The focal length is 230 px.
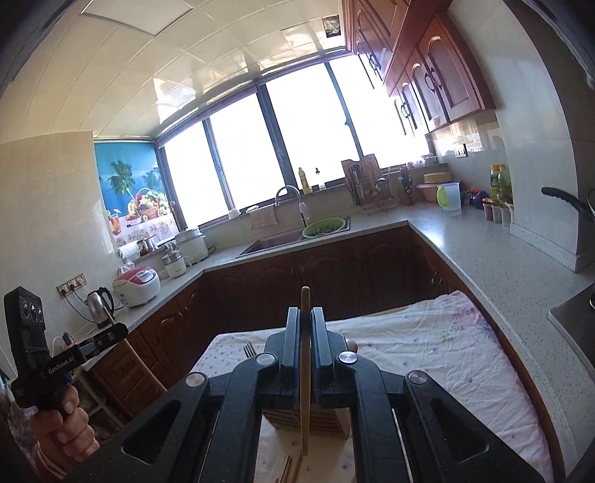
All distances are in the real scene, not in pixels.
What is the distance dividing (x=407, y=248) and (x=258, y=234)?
4.152 feet

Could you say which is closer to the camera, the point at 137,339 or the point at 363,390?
the point at 363,390

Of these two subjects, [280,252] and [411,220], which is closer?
[411,220]

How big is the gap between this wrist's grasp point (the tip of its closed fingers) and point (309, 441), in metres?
0.325

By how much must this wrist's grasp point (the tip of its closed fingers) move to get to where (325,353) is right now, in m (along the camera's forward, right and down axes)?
(-0.045, 0.008, 0.002)

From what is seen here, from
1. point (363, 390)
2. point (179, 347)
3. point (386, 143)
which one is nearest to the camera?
point (363, 390)

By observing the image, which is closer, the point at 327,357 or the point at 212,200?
the point at 327,357

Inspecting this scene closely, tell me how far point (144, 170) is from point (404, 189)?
96.56 inches

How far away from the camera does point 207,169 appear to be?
2.114 m

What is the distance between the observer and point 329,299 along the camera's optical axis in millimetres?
1473

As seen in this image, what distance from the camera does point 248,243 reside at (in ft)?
6.388

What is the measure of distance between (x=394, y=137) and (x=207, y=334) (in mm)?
2166

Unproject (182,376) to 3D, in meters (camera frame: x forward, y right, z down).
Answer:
(1.134, -0.747, 0.752)

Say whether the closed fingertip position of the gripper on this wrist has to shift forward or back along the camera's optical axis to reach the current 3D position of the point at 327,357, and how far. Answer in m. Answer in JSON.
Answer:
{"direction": "back", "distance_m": 0.047}

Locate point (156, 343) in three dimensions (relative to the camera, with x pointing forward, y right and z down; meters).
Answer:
(1.038, -0.832, 0.503)

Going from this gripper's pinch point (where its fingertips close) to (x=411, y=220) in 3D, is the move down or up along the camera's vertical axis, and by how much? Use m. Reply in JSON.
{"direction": "up", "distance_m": 0.230}

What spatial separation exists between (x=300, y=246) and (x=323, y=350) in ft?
4.274

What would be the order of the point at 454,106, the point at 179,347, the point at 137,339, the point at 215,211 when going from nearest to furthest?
the point at 454,106, the point at 137,339, the point at 179,347, the point at 215,211

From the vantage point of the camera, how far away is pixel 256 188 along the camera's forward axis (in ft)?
6.884

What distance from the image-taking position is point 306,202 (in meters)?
1.825

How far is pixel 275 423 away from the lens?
32.6 cm

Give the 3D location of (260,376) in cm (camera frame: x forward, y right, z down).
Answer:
(7.4, -1.5, 4.4)

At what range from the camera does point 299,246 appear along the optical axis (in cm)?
138.7

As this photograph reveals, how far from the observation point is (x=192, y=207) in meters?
2.290

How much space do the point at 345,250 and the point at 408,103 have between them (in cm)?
109.2

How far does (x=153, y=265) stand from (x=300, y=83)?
2.097 m

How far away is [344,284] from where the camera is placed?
141.3 cm
